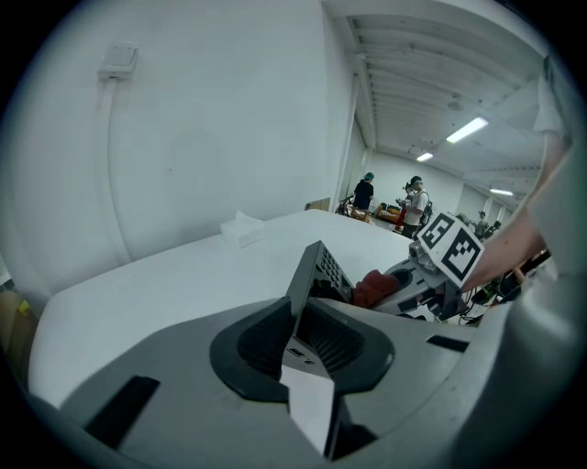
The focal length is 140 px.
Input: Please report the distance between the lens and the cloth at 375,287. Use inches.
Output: 7.6 in from the camera.
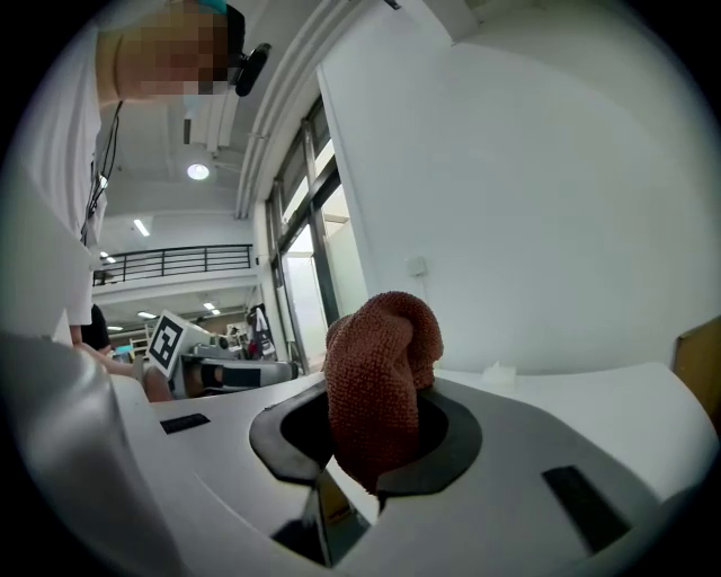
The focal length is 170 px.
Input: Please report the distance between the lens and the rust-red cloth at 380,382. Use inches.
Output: 2.3 in from the camera.
